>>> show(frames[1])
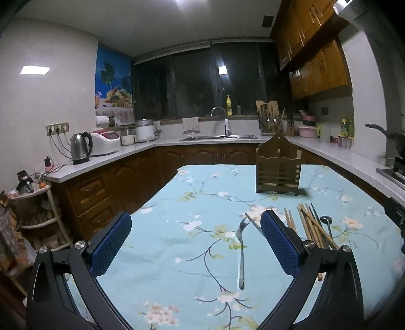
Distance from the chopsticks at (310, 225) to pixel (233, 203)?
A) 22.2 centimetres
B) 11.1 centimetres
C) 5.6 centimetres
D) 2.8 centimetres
A
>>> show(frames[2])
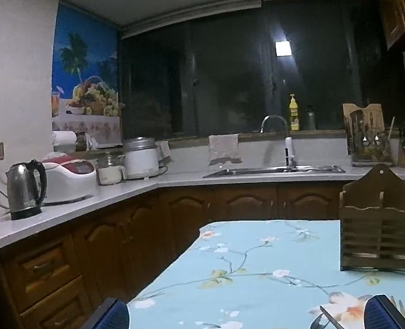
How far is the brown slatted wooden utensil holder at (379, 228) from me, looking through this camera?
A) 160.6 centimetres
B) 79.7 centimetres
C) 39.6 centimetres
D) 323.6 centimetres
C
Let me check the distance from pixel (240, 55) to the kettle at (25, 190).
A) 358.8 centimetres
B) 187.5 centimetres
B
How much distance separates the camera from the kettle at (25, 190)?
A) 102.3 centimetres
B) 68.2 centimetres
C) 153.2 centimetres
A
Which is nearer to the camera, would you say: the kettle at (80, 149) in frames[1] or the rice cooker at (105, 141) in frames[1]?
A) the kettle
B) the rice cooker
A
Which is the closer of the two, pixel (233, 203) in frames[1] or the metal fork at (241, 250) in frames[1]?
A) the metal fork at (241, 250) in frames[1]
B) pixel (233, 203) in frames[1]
A
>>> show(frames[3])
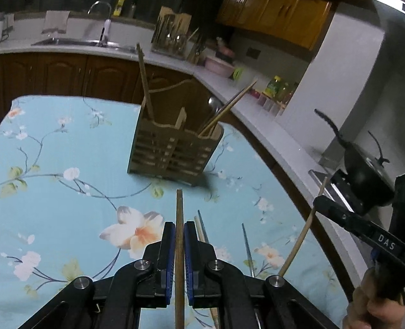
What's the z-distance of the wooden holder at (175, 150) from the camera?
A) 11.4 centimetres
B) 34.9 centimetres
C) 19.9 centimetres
B
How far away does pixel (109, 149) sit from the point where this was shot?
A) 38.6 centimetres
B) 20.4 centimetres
A
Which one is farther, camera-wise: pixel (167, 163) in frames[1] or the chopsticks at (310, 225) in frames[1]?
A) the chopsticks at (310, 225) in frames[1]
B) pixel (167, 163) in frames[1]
B
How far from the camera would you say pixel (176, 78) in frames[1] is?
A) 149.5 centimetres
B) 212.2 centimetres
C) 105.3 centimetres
B
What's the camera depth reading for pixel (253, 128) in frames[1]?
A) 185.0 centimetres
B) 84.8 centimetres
A
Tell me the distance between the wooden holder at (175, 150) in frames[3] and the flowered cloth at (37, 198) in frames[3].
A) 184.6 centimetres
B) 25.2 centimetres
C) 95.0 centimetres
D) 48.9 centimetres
B
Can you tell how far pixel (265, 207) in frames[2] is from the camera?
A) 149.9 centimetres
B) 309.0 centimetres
A
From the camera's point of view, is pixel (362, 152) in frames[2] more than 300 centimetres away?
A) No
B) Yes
A
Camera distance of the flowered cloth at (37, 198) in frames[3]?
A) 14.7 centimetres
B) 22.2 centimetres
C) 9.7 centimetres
B
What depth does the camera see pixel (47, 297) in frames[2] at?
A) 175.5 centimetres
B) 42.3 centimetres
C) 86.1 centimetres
C
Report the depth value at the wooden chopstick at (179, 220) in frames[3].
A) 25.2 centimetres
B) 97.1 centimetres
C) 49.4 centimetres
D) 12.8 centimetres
D
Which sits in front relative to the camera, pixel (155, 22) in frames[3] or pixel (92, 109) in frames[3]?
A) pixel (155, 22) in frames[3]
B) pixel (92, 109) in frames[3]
B
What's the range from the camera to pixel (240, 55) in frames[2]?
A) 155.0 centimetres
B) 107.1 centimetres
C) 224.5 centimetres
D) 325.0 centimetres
C
